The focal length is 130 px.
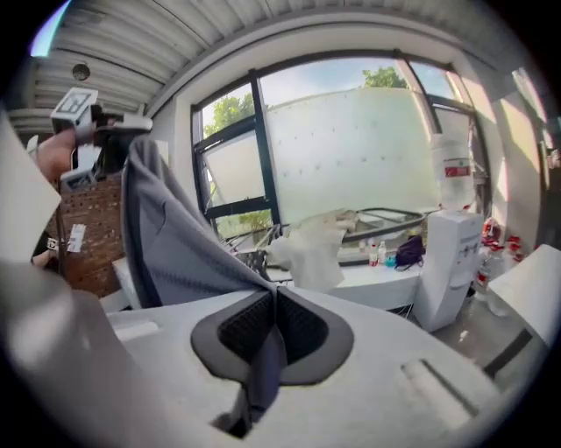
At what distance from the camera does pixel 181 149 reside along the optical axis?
1.203 m

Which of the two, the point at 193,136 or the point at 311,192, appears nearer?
the point at 311,192

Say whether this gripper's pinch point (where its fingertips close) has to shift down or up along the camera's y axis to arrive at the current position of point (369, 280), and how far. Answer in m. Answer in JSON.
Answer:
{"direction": "down", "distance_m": 0.399}

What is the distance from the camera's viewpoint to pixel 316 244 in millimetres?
363

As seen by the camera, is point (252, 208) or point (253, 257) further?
point (252, 208)

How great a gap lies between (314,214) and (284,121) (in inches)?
37.32

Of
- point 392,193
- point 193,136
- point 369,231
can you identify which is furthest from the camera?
point 193,136

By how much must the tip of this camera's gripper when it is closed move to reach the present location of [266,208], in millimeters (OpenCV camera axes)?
(-99, -162, 1117)

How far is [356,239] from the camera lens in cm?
35.9

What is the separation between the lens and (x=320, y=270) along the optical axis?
333 mm

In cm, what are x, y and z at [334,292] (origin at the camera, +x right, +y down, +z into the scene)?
(42.3, 53.8, 86.6)

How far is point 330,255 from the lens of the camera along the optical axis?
34.8cm

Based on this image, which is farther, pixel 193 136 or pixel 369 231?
pixel 193 136

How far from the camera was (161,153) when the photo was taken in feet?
3.222

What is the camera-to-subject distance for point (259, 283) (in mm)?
100

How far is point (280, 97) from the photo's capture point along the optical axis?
41.62 inches

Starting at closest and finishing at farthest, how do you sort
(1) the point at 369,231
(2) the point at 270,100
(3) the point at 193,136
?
(1) the point at 369,231, (2) the point at 270,100, (3) the point at 193,136

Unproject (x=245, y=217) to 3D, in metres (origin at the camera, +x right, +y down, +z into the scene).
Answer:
(-0.345, -0.032, 1.427)

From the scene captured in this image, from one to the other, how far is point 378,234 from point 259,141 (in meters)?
1.184

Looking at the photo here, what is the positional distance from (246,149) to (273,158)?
0.370 meters

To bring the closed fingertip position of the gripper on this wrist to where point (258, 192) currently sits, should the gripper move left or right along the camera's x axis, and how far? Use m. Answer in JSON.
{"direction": "left", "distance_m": 0.195}

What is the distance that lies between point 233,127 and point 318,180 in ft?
3.374

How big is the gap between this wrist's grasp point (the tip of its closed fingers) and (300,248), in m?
0.268

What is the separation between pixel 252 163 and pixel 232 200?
1.578 feet

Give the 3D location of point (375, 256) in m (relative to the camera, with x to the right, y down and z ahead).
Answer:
(0.815, 0.304, 0.932)

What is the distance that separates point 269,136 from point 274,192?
21.56 inches

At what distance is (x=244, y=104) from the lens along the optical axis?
1180 mm
